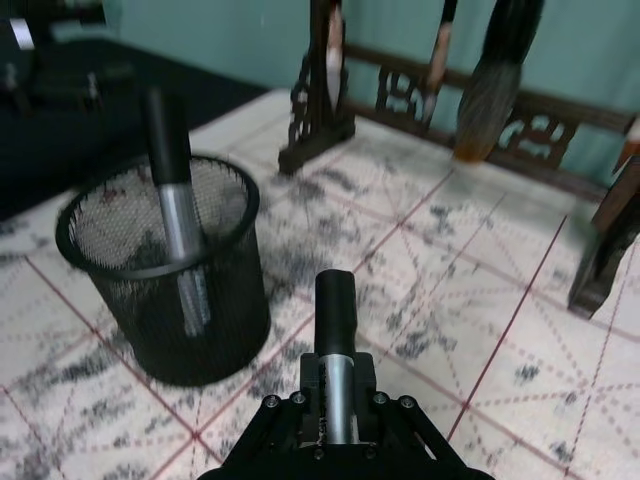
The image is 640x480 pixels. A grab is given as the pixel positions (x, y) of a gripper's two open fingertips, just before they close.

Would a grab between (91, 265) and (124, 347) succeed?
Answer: No

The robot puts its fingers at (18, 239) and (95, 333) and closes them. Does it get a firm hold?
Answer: No

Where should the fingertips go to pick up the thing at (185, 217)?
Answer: [[102, 168], [238, 137]]

